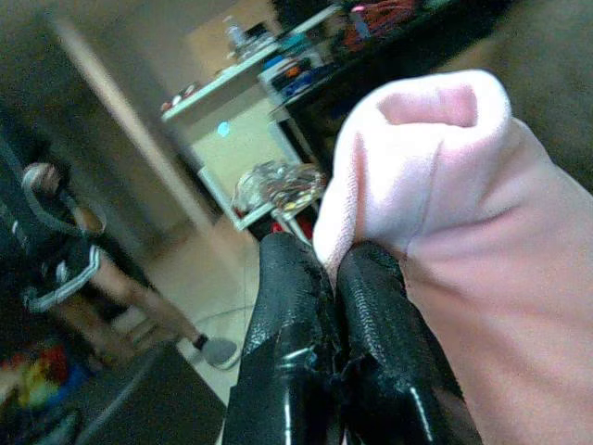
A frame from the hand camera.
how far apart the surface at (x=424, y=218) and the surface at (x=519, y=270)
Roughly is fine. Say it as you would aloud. Three centimetres
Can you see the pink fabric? Yes
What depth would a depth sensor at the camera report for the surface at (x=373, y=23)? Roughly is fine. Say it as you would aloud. One hundred thirty-nine centimetres
